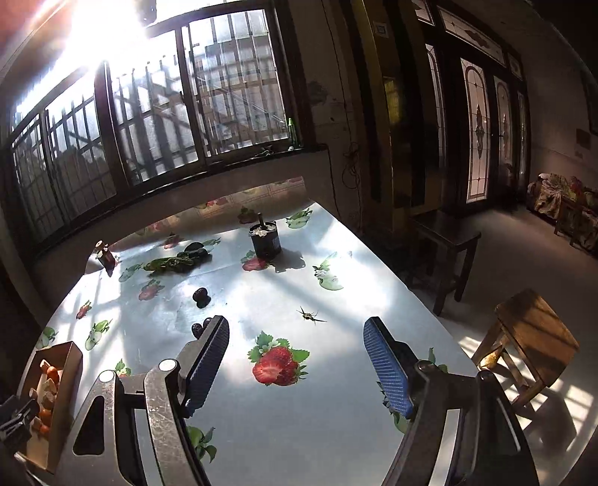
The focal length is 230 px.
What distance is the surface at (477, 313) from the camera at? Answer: Measured from the camera, the surface at (477, 313) is 0.989 m away.
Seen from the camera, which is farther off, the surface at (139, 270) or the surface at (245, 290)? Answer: Out of the surface at (139, 270) and the surface at (245, 290), the one further from the camera is the surface at (139, 270).
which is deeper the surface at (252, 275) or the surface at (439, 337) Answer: Checking the surface at (252, 275) against the surface at (439, 337), the farther from the camera turns out to be the surface at (252, 275).
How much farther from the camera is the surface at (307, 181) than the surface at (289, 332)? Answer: In this image, the surface at (307, 181) is behind the surface at (289, 332) by roughly 1.078 m.
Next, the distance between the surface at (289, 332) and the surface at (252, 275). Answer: The Euclidean distance from the surface at (289, 332) to the surface at (252, 275) measures 0.167 m.
